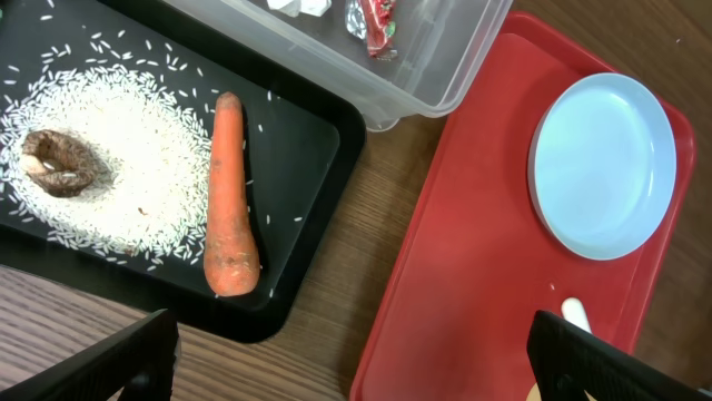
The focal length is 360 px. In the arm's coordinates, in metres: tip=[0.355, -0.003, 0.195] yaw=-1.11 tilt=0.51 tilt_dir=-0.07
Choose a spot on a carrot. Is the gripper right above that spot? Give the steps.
Carrot: at (230, 248)
Where the gripper would land: (286, 236)
Gap right in the image ~ -0.041 m
Gap up in the image ~ -0.003 m
Image right, in the arm's axes = (cos(yaw), sin(yaw)) = (cos(-1.11), sin(-1.11)) = (0.445, -0.896)
Image up, in the arm's axes = (-sin(yaw), cos(yaw)) = (0.896, 0.445)
Move = gap right * image right + gap up * image up = -0.041 * (0.445, -0.896) + (-0.003) * (0.896, 0.445) = (-0.021, 0.035) m
New position = tip + move = (0.355, -0.003) + (-0.021, 0.035) = (0.334, 0.032) m
Length of the move = sqrt((-0.021)**2 + 0.035**2) = 0.041 m
Lined up (within 0.02 m)? 0.041 >= 0.02, so no
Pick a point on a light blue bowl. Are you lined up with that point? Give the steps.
Light blue bowl: at (602, 154)
Where the gripper would land: (286, 236)
Gap right in the image ~ 0.326 m
Gap up in the image ~ 0.079 m
Image right, in the arm's axes = (cos(yaw), sin(yaw)) = (cos(-1.11), sin(-1.11)) = (0.445, -0.896)
Image up, in the arm's axes = (-sin(yaw), cos(yaw)) = (0.896, 0.445)
Move = gap right * image right + gap up * image up = 0.326 * (0.445, -0.896) + 0.079 * (0.896, 0.445) = (0.216, -0.257) m
New position = tip + move = (0.355, -0.003) + (0.216, -0.257) = (0.571, -0.260) m
Length of the move = sqrt(0.216**2 + (-0.257)**2) = 0.336 m
Lined up (within 0.02 m)? 0.336 >= 0.02, so no
